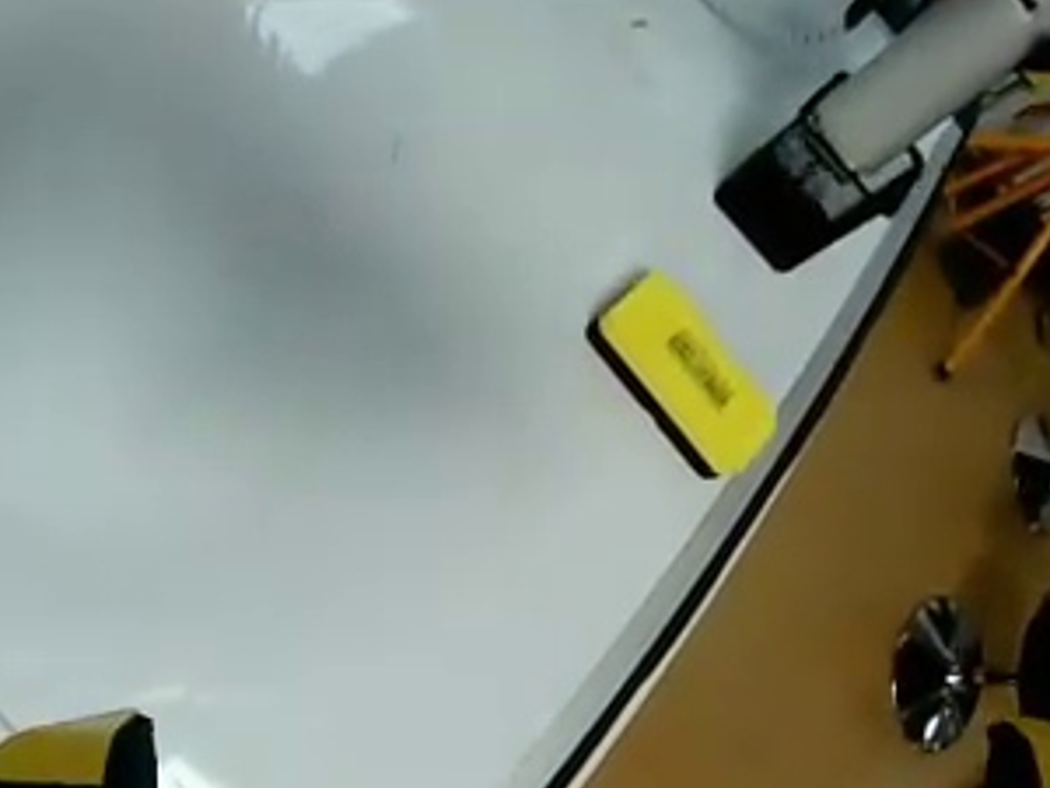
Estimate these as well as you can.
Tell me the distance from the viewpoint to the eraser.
It's 38.1 centimetres away.
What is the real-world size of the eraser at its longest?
Roughly 11.3 centimetres.
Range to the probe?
Roughly 30.2 centimetres from the viewpoint.
